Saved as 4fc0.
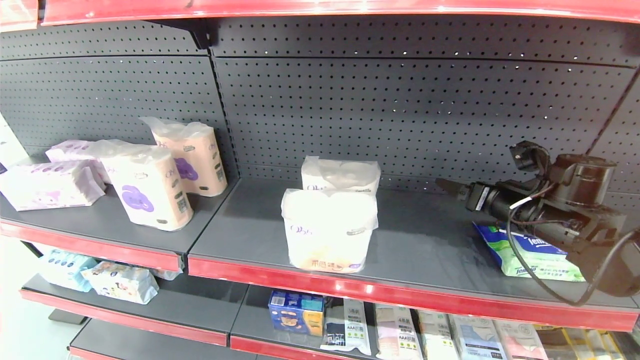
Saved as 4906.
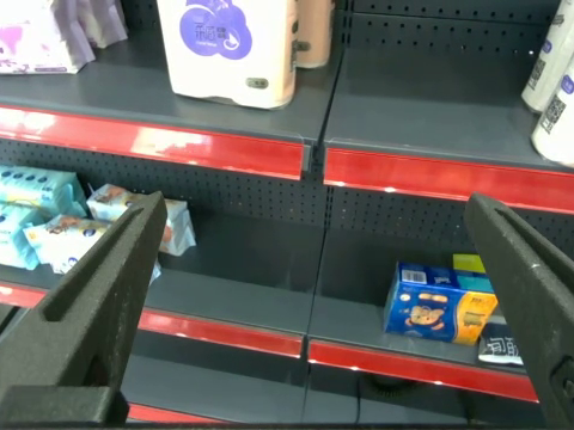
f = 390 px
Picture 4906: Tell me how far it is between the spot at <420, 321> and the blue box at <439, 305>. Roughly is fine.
0.05 metres
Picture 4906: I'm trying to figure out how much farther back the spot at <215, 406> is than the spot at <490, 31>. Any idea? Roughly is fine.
0.35 metres
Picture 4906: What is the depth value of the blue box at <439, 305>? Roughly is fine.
0.62 metres
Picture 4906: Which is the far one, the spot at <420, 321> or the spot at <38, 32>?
The spot at <420, 321>
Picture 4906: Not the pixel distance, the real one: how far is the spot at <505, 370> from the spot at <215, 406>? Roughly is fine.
0.63 metres
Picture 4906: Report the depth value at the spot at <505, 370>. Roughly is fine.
0.62 metres
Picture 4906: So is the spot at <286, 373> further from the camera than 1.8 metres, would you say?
No
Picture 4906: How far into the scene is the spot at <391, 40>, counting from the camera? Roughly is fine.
0.60 metres
